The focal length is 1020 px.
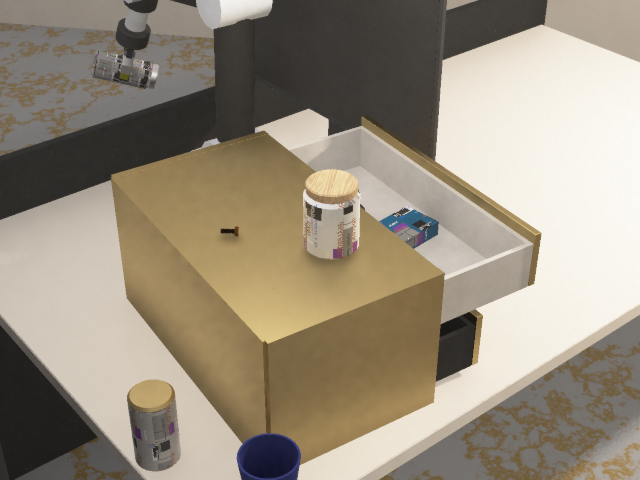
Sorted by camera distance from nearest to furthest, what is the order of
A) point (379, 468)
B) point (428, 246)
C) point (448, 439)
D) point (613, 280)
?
point (379, 468), point (428, 246), point (613, 280), point (448, 439)

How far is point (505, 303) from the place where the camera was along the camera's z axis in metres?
1.773

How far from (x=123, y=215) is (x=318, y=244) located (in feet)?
1.260

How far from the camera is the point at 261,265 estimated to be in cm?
144.4

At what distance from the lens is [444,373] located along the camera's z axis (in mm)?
1585

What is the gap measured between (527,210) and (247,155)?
0.626 meters

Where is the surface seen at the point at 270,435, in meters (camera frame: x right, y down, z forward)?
(-0.066, 0.262, 1.365)

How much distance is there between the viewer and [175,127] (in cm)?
217.0

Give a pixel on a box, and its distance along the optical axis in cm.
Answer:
(411, 226), 168.4 cm

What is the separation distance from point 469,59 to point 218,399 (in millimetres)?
1420

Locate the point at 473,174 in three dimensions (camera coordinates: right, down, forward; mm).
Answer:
(323, -138, 2142)

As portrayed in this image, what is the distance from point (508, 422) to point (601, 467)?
0.242m

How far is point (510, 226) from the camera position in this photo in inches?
62.45

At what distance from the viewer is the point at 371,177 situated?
1.871 m

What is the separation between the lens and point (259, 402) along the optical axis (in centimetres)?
138.0

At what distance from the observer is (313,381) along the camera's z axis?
1.385 meters

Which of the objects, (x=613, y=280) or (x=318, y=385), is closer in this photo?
(x=318, y=385)

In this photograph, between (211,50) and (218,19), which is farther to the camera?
(211,50)
